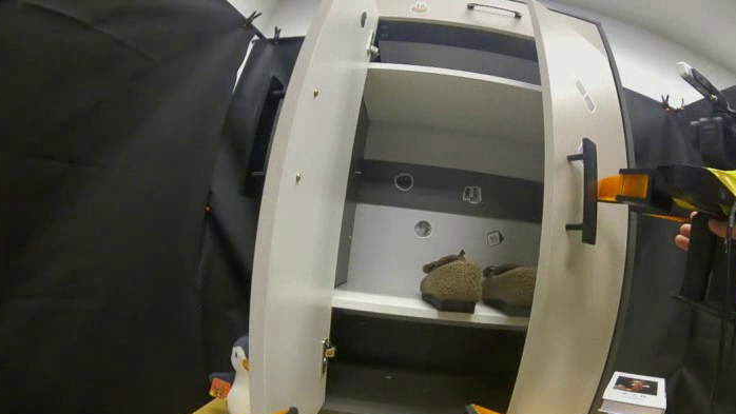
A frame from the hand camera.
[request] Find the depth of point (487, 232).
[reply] 0.773 meters
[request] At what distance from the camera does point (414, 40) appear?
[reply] 0.701 meters
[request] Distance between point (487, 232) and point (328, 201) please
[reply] 0.481 meters
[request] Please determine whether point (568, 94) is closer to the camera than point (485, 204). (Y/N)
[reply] Y
